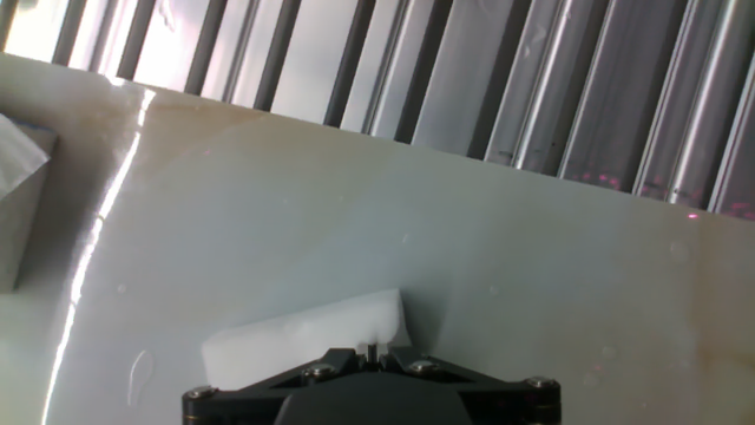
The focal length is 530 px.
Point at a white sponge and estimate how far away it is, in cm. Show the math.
Location: (253, 352)
Edge pixels: (206, 366), (402, 316)
Size in the image = sqrt((402 - 206)^2 + (366 - 316)^2) = 202 px
Physical size: about 10.5 cm
Depth = focal length * physical size / size in the image = 530 * 10.5 / 202 = 27.5 cm
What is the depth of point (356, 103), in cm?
28.9
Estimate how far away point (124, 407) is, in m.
0.294
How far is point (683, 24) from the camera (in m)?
0.276
